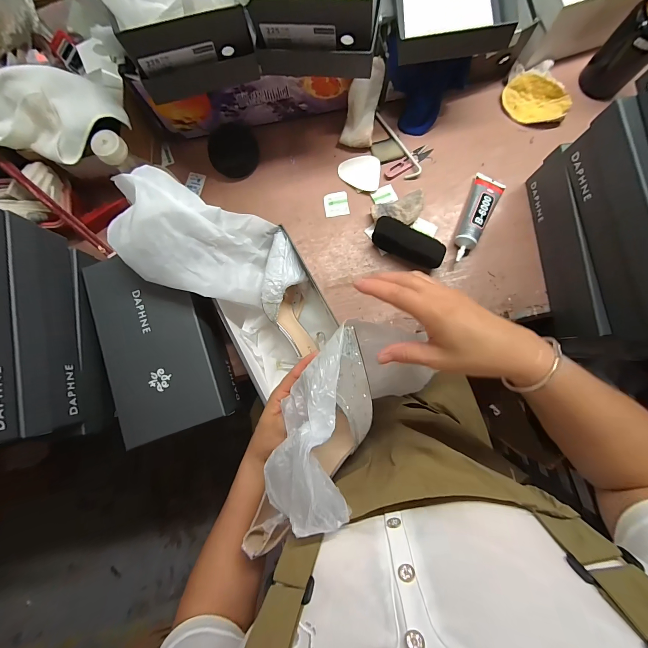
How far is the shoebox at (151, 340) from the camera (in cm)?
50.1
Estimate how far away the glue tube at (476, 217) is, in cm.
54.3
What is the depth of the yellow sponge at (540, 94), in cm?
55.8
